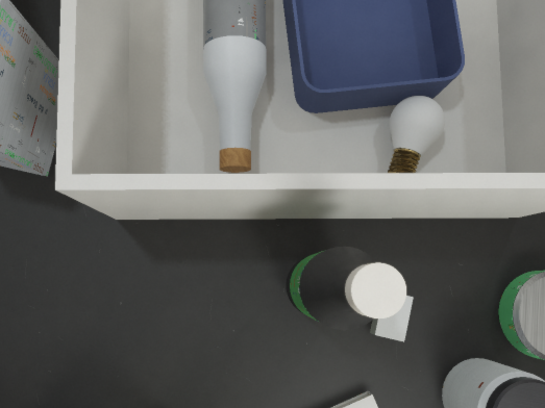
range to the bottle near (x=234, y=31) = 18.7 inches
viewer distance to point (x=340, y=266) = 13.4 inches
point (x=307, y=151) depth value = 20.7 inches
direct distance point (x=340, y=266)–the bottle near (x=234, y=31) = 9.9 inches
